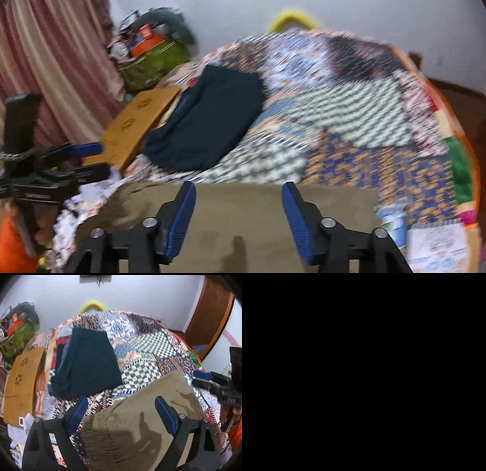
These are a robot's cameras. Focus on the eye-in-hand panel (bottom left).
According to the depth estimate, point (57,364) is 32 cm from the camera.
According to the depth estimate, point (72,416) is 7 cm from the camera.
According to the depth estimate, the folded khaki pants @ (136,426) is 16 cm from the camera.
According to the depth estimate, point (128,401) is 20 cm from the camera.
